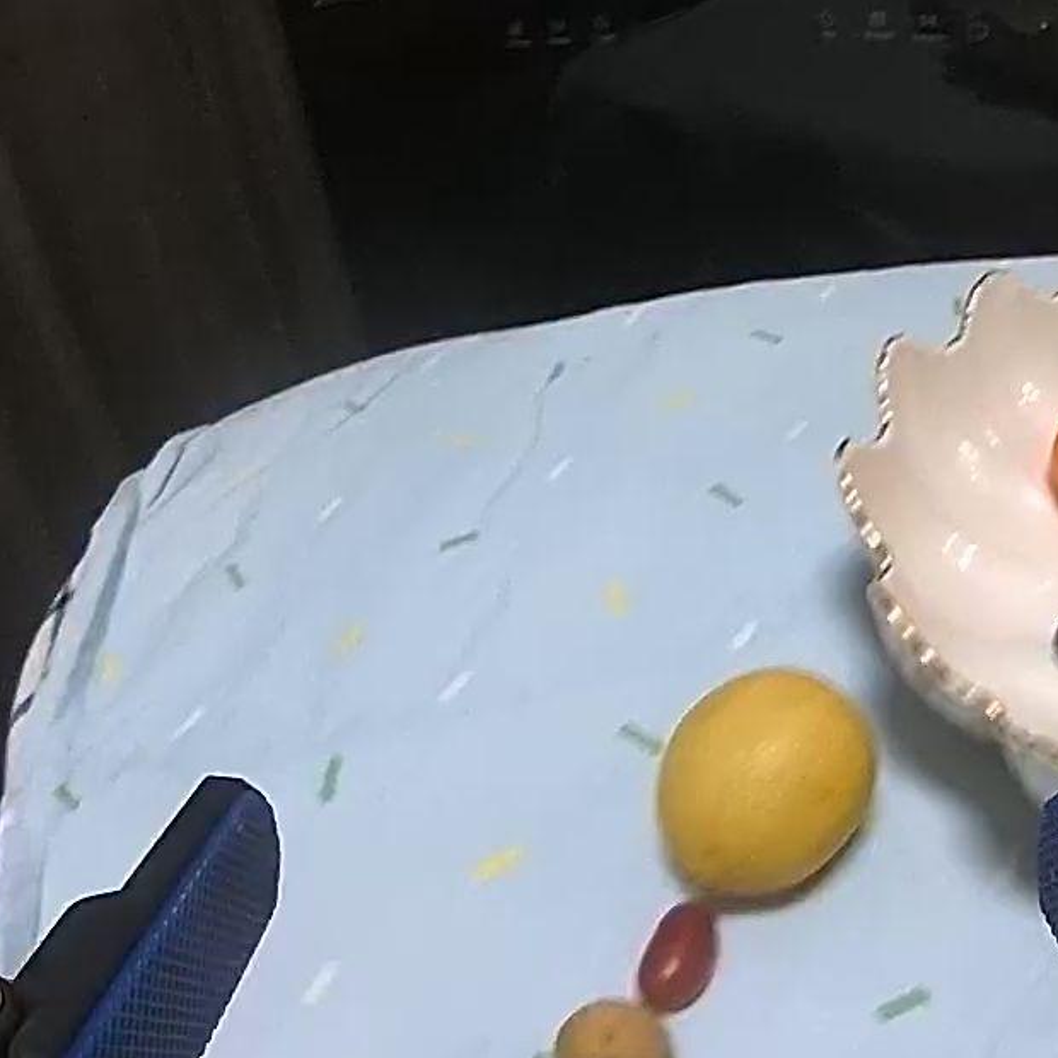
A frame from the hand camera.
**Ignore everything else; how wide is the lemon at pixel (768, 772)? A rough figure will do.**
Approx. 5 cm

